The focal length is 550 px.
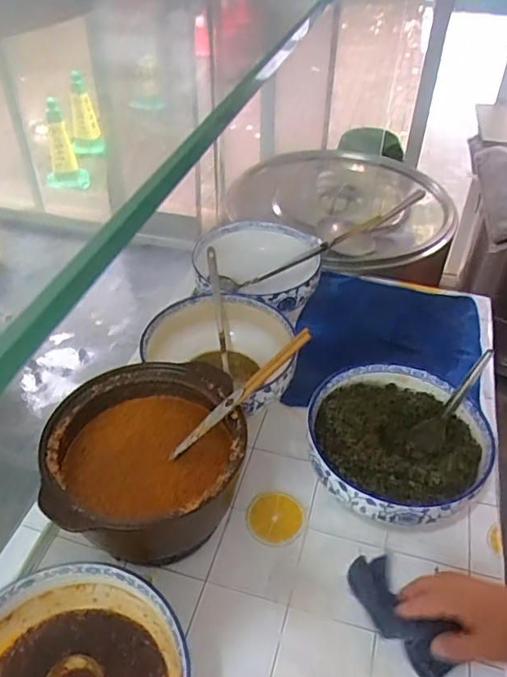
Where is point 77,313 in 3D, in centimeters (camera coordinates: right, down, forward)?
(-67.9, -9.6, 211.2)

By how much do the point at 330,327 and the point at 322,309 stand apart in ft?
0.160

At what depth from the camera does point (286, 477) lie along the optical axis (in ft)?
2.453

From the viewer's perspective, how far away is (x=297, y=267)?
98.9 centimetres

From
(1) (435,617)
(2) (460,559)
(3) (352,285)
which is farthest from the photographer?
(3) (352,285)

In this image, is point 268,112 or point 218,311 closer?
point 218,311

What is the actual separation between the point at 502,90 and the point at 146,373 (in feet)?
4.937

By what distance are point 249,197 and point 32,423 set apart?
1188 mm

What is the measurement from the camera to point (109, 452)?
2.177 feet

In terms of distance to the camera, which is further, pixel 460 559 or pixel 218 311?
pixel 218 311

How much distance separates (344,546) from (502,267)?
1119 mm

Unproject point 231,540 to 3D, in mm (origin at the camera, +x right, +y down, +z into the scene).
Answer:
(-27, 249, 678)

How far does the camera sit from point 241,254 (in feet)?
3.469

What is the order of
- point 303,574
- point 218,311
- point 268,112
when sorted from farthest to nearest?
point 268,112, point 218,311, point 303,574

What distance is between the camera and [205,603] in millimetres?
627

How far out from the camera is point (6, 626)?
55.5 centimetres

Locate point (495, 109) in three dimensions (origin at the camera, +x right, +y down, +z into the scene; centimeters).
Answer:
(69.2, -65.5, 157.2)

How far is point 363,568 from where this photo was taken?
593mm

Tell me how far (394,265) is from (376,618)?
2.298 feet

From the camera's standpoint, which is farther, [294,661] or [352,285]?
[352,285]

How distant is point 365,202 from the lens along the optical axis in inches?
48.28

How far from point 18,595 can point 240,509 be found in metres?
0.271

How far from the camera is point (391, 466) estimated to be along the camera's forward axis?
654 mm
